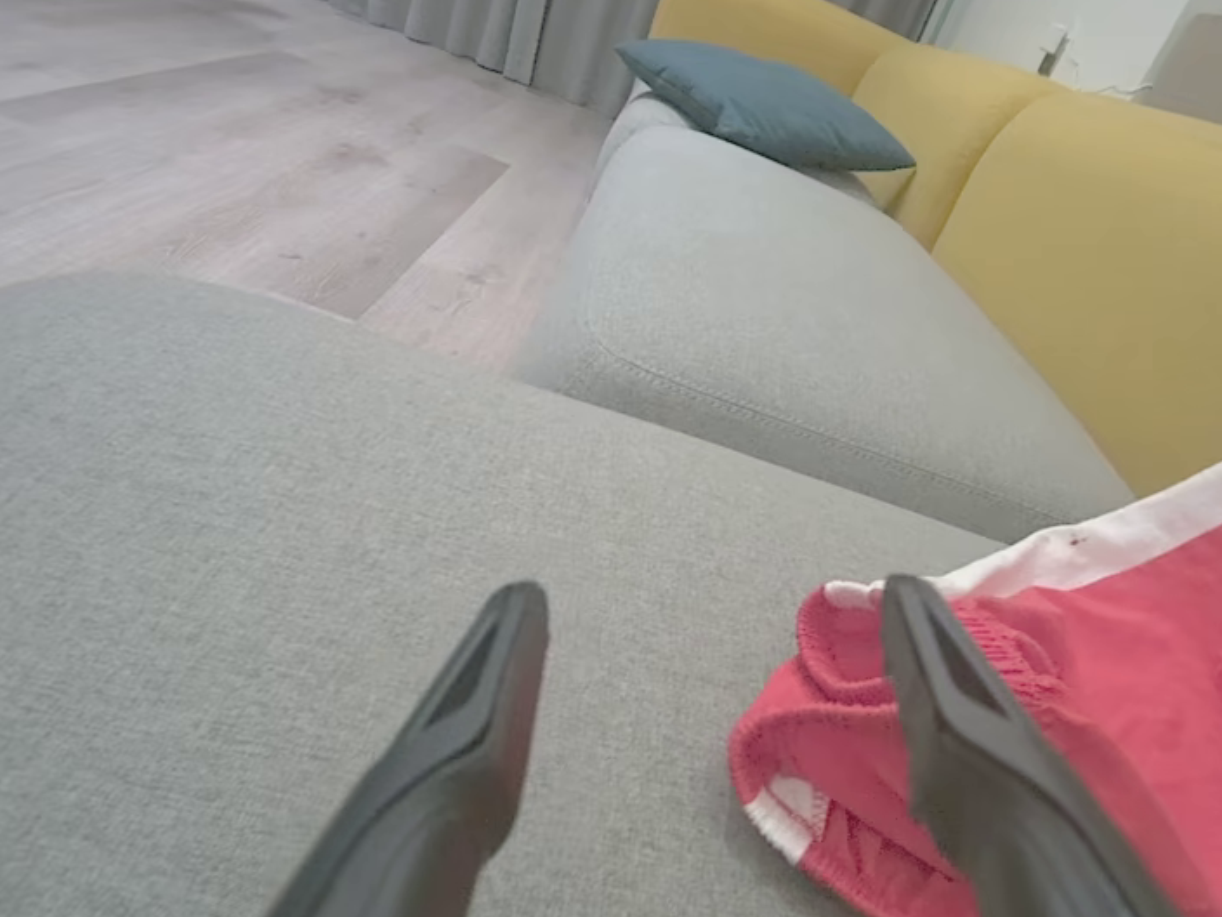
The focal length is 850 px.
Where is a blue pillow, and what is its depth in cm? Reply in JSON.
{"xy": [757, 101], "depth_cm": 156.9}
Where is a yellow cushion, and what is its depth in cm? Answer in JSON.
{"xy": [1214, 275], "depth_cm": 83.9}
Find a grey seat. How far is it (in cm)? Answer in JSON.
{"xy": [49, 575], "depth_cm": 22.5}
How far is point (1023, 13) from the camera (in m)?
2.378
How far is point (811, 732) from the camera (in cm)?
23.1
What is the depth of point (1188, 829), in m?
0.262
